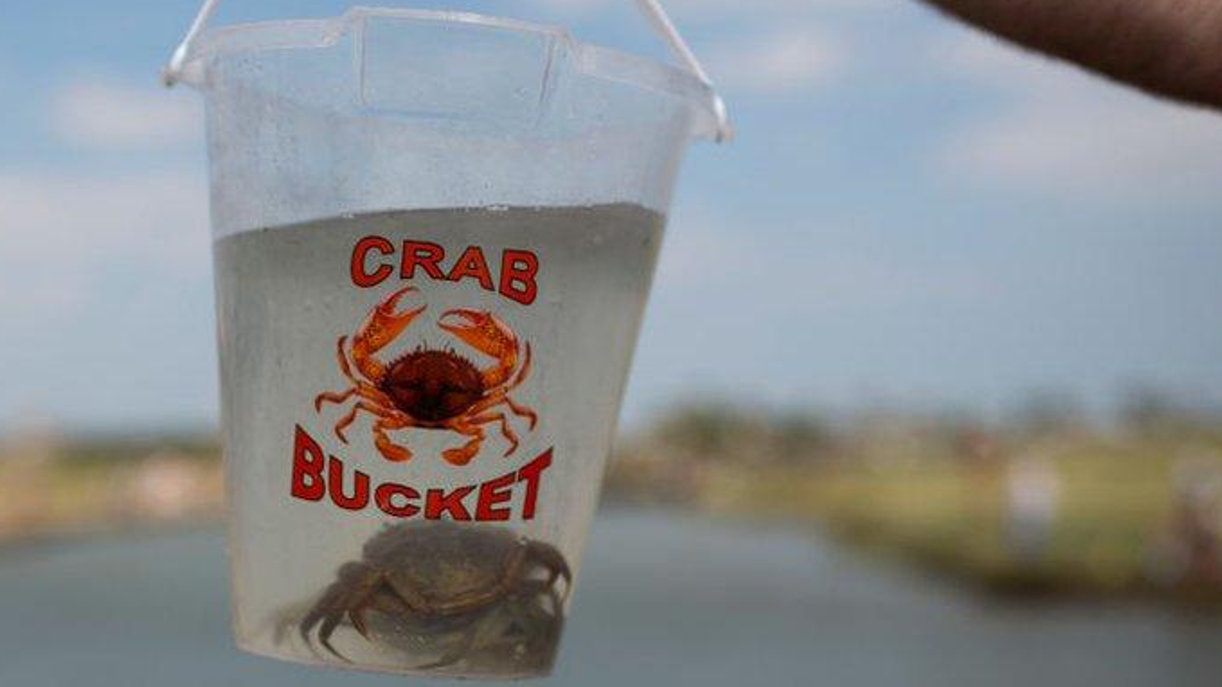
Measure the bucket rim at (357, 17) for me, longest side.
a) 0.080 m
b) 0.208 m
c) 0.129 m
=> b)
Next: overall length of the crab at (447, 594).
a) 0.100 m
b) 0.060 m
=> a)
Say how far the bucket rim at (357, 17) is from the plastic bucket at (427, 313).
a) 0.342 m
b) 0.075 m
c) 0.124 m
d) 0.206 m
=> c)
